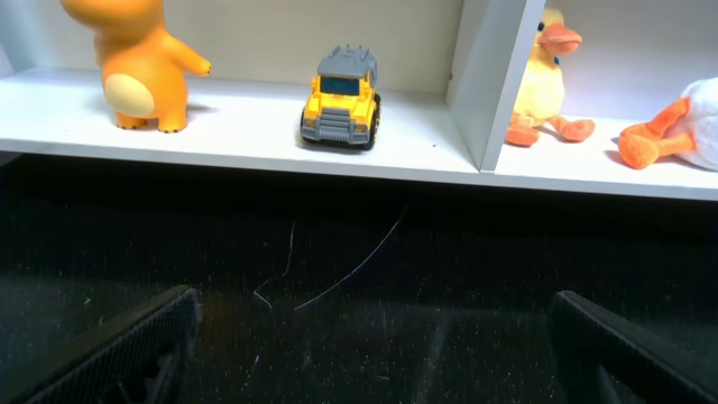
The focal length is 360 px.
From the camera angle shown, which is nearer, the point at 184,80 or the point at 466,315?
the point at 466,315

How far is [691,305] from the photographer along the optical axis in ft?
1.004

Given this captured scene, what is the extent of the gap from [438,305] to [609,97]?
1.031 feet

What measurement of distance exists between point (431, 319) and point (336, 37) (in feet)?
1.073

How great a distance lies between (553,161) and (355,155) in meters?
0.175

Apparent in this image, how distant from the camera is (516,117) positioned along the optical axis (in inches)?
13.57

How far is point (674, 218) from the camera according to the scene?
1.360ft

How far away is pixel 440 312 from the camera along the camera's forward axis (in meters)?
0.288

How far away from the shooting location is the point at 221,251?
332 mm

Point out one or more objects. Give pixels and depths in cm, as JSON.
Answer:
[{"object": "yellow-grey truck", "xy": [341, 95], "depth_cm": 29.2}]

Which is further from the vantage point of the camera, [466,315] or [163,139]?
[163,139]

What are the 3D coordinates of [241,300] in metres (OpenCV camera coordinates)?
(-0.087, 0.077, 0.287)

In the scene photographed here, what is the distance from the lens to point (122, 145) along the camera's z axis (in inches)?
11.83

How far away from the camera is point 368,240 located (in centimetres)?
35.7

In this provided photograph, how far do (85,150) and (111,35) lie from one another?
0.322ft

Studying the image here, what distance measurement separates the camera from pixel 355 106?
287mm

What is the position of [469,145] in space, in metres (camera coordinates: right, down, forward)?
(0.107, -0.052, 0.330)

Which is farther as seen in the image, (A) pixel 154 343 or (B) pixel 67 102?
(B) pixel 67 102
